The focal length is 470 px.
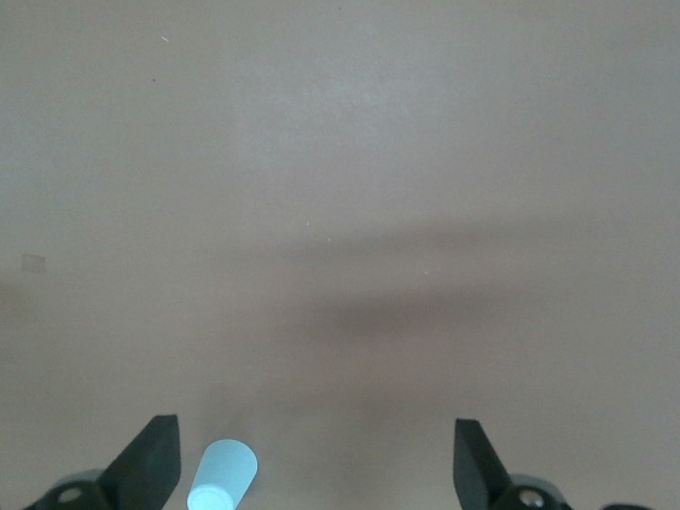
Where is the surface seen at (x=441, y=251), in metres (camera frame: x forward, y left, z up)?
(0.560, -0.122, 0.004)

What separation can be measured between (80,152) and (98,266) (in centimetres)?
14.0

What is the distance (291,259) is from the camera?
0.575 m

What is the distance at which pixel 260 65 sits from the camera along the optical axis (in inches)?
20.88

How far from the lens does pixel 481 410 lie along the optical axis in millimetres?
598

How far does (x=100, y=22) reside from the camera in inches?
20.96

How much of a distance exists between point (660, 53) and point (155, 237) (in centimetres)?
61.6

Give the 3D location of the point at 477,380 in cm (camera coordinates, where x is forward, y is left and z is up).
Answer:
(59.0, -17.6, -16.0)

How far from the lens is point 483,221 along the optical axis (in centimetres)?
54.9

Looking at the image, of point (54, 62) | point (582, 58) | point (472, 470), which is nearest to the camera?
point (472, 470)

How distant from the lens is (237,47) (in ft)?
1.733

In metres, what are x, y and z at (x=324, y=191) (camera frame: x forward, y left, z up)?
(0.555, 0.018, 0.075)

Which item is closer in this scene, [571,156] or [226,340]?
[571,156]

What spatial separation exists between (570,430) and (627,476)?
4.13 inches

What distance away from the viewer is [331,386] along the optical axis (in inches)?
23.87

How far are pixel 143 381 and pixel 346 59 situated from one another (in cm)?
48.0

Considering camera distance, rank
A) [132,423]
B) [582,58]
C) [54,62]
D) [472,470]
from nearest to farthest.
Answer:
1. [472,470]
2. [582,58]
3. [54,62]
4. [132,423]

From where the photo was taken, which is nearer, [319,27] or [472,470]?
[472,470]

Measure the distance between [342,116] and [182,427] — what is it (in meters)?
0.457

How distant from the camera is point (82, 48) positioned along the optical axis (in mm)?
540

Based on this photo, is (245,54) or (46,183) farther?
(46,183)

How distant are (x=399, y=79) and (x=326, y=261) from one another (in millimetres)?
227

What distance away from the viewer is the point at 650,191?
528 mm
